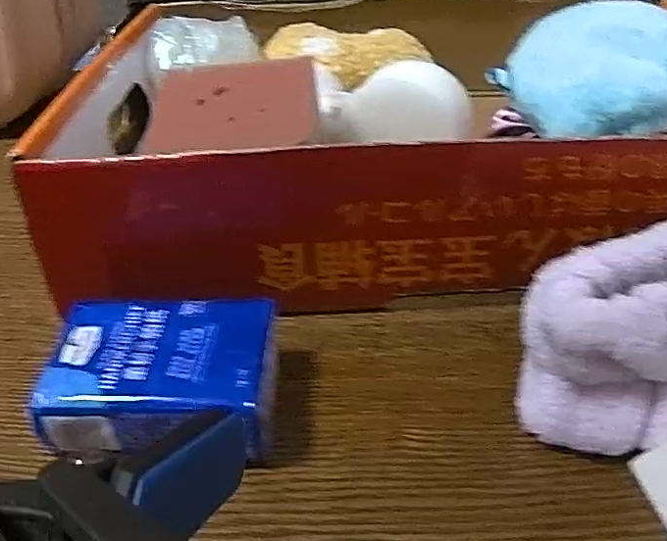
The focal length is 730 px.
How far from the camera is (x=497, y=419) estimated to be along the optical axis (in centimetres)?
22.6

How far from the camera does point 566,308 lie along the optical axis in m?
0.19

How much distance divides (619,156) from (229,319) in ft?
0.46

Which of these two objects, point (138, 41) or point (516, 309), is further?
point (138, 41)

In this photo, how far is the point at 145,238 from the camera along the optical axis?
0.26m

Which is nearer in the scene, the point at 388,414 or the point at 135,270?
the point at 388,414

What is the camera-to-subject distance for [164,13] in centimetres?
42.4

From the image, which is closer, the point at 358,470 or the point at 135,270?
the point at 358,470

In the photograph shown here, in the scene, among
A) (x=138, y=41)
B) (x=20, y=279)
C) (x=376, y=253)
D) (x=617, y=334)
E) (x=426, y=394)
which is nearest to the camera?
(x=617, y=334)

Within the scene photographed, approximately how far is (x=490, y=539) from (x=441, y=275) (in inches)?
4.15

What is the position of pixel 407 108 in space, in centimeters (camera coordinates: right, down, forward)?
(3.2, -7.2, 32.0)

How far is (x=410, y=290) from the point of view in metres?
0.27

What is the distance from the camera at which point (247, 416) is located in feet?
0.66

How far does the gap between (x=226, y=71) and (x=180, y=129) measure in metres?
0.04

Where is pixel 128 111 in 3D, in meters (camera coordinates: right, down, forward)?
(-0.104, -0.077, 0.351)

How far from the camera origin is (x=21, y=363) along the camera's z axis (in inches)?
10.38

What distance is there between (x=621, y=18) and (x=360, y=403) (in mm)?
188

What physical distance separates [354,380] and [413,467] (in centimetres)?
4.3

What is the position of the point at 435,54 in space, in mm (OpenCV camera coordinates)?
(61, -134, 440)

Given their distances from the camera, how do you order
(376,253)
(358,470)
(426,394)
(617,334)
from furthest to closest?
(376,253) > (426,394) > (358,470) > (617,334)

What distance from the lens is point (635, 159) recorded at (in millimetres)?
234

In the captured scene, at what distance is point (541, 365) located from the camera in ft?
0.67

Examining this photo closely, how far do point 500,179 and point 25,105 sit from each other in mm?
336
